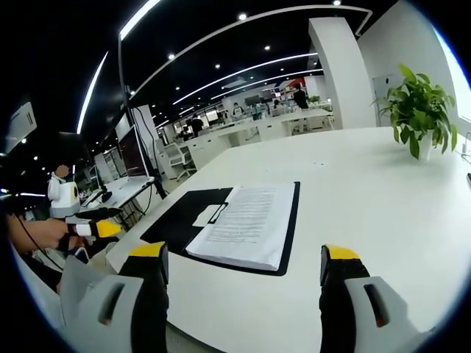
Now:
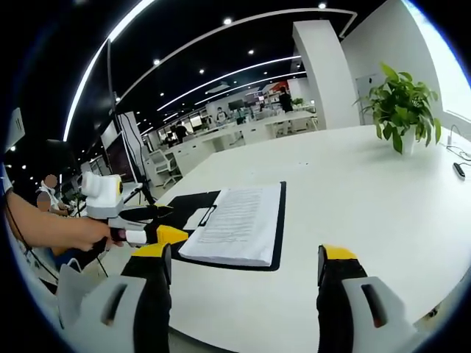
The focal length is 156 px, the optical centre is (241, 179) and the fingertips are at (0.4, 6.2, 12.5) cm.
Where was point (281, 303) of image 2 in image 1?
[285, 309]
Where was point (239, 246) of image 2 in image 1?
[248, 248]
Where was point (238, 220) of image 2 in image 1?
[249, 220]
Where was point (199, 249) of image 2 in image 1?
[207, 248]
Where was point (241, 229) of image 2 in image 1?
[251, 229]
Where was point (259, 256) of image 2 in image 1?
[267, 260]
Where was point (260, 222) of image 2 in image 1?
[271, 223]
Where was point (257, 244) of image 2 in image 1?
[266, 247]
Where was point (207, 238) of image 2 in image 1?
[215, 237]
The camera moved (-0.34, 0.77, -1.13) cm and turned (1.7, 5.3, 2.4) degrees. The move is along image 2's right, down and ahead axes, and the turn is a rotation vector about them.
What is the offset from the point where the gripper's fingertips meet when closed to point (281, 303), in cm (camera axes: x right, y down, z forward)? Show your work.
In image 1: (285, 309)
Lens distortion: too large to triangulate
Depth ~ 17.3 cm
Right of the camera ~ 5.9 cm
Down from the camera ~ 18.5 cm
Offset = (right, down, depth) - fingertips = (5.9, 18.5, 17.3) - (0.4, 6.2, 12.5) = (5.5, 12.3, 4.8) cm
Between the fingers? no
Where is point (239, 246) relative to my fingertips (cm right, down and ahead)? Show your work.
In image 1: (248, 248)
Lens distortion: small
With the camera's turn undone = (248, 248) rotated by (-1.7, -5.3, -2.4) degrees = (237, 254)
Shift in y = 254 - 246 = 8 px, too small to triangulate
Depth ~ 29.3 cm
Right of the camera ~ -0.5 cm
Down from the camera ~ 13.5 cm
Offset = (right, down, depth) - fingertips = (-0.5, 13.5, 29.3) - (0.4, 6.2, 12.5) = (-0.9, 7.3, 16.8) cm
Between the fingers? no
